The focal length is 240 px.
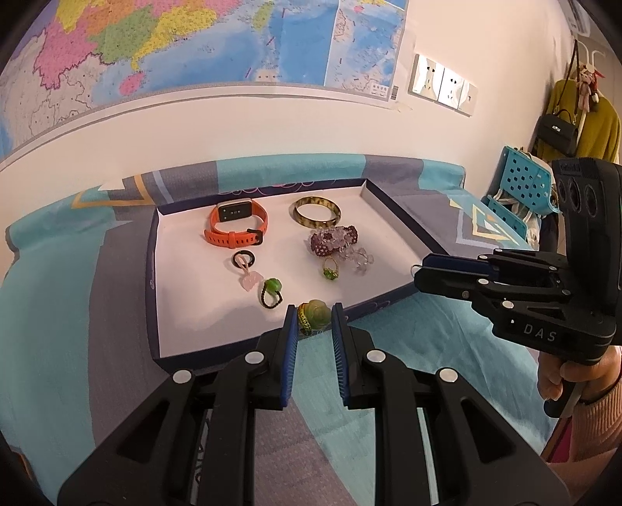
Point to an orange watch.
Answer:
[237,228]

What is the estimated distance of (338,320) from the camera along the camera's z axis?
10.4cm

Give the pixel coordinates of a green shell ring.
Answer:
(313, 317)

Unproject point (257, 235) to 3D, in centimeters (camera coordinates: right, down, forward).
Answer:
(-5.6, -1.5, 24.0)

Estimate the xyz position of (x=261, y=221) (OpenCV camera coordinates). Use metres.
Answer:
(-0.061, -0.035, 0.280)

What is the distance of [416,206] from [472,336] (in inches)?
9.41

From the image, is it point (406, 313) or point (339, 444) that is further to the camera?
point (406, 313)

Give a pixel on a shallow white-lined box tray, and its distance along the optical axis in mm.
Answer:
(170, 318), 169 mm

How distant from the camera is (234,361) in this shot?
2.99 inches

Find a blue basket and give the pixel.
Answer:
[521, 191]

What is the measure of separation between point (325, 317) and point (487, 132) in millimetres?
765

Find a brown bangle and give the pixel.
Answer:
(317, 212)

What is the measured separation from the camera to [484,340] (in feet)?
0.634

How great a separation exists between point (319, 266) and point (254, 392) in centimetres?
18.0

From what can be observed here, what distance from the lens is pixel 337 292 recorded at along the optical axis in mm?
220

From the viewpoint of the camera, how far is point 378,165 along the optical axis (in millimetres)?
416

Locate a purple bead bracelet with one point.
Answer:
[334,241]

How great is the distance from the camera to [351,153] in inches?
15.70

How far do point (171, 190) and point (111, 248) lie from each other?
0.118m

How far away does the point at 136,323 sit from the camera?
158mm

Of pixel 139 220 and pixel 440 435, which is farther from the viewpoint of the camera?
pixel 139 220

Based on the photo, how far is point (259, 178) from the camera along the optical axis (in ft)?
1.097
